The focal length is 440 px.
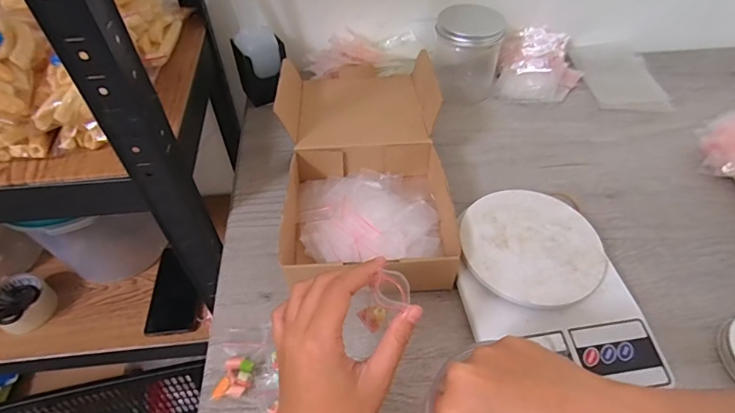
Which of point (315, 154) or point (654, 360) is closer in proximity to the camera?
point (654, 360)

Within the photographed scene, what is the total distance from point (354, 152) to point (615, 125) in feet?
1.221

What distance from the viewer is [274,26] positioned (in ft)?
2.141

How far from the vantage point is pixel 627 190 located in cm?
52.9

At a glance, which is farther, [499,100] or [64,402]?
[64,402]

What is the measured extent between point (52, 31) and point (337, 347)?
0.290 m

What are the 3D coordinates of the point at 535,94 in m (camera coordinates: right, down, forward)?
(0.234, -0.157, 0.613)

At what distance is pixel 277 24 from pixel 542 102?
40.6 centimetres

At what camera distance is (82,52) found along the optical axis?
32.0cm

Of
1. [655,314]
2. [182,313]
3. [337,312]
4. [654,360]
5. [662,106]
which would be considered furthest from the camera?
[182,313]

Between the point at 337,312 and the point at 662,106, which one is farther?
the point at 662,106

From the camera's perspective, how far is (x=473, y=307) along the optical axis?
1.312 ft

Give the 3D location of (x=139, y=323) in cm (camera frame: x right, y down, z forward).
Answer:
(-37.7, 19.3, 72.7)

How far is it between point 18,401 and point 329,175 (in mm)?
889

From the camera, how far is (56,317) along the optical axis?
0.751 meters

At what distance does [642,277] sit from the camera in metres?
0.450

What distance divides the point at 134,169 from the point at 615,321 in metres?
0.462

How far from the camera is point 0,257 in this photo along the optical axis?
813 millimetres

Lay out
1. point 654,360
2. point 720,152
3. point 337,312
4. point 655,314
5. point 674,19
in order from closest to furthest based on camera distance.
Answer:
point 337,312 < point 654,360 < point 655,314 < point 720,152 < point 674,19

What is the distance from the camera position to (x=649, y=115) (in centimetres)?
62.2

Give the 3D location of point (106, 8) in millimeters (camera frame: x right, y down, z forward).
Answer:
(-193, -146, 325)

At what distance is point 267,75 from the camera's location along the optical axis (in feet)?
1.995

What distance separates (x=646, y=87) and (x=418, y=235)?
1.522 ft
